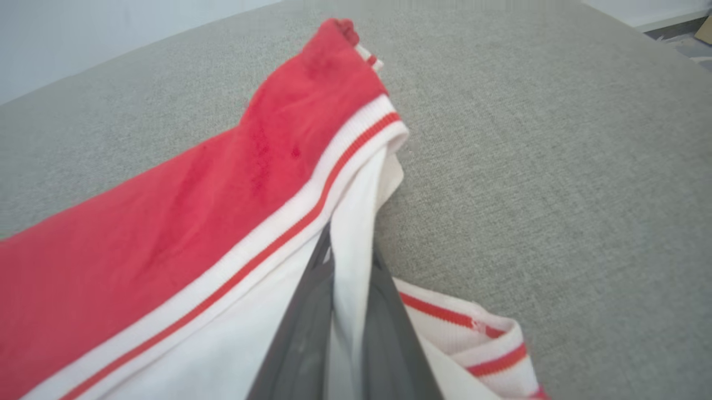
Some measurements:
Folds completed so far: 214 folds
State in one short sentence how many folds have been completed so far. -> So far, 214 folds have been completed.
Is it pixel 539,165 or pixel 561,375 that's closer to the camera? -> Pixel 561,375 is nearer.
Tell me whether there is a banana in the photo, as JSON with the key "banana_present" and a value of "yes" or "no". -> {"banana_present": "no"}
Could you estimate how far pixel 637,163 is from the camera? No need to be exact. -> Close to 115 mm.
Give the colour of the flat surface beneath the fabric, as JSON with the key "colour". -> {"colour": "grey"}
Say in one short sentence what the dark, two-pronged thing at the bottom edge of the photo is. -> It is the robot's or hand-held device's gripper.
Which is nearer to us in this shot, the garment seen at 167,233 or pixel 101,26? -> The garment seen at 167,233 sits closer.
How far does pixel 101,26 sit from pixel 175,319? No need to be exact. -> My estimate is 528 mm.
